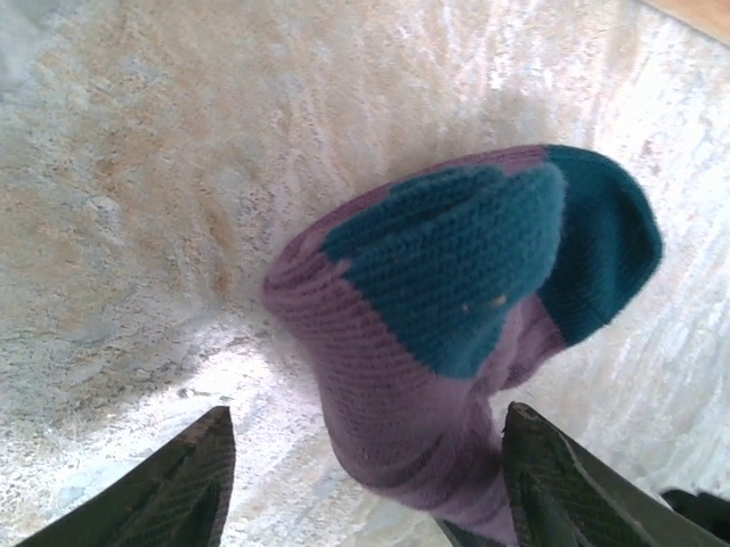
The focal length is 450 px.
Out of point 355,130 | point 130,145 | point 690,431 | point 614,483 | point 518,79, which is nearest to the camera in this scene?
point 614,483

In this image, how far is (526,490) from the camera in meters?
0.085

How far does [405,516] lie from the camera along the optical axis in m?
0.166

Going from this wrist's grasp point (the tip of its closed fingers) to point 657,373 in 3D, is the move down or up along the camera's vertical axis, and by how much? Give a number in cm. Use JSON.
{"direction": "down", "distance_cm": 2.1}

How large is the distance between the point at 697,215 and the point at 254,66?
0.226 meters

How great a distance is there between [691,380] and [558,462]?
0.261 m

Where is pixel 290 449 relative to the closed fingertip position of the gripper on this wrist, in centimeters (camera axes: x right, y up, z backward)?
(-2.3, -1.8, -3.6)

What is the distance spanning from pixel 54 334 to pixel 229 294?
37mm

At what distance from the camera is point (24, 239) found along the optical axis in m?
0.087

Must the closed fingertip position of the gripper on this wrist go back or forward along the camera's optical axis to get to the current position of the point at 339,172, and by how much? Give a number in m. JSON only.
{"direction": "forward", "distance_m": 0.021}

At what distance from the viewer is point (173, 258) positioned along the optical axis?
10.1cm

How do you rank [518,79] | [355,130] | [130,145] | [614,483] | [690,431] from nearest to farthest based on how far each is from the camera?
[614,483], [130,145], [355,130], [518,79], [690,431]

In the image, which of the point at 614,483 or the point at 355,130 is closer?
the point at 614,483

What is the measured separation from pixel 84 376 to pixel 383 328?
0.068 meters

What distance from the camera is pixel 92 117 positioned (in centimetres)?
8.7

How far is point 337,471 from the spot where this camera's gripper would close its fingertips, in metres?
0.057

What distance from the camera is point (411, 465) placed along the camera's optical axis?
3.85 inches

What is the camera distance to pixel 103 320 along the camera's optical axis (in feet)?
0.320

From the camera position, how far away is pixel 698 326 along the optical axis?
25.4cm

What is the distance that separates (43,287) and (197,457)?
0.049m

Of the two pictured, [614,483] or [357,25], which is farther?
[357,25]

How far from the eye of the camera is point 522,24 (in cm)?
13.4

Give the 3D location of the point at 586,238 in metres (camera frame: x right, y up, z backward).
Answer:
(0.067, 0.011, -0.134)

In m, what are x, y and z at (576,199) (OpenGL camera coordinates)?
(0.062, 0.022, -0.130)

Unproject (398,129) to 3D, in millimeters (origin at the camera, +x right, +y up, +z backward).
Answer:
(10, 40, -122)

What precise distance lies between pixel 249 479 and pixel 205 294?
0.057 meters

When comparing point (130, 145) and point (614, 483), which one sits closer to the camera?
point (614, 483)
